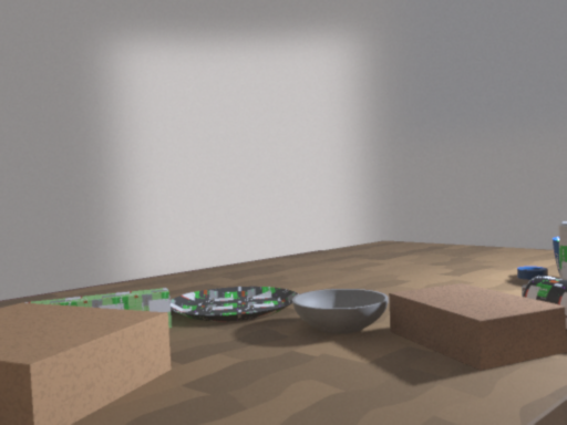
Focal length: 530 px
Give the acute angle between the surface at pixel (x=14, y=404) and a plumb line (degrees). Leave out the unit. 0
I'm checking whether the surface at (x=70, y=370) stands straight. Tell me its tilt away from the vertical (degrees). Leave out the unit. 0
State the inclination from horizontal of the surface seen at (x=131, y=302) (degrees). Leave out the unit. 89
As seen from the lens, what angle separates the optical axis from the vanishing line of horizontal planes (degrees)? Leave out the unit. 3
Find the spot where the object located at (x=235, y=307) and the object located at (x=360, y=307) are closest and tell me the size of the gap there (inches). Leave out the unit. 2
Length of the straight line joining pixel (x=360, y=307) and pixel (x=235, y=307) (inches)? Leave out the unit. 11
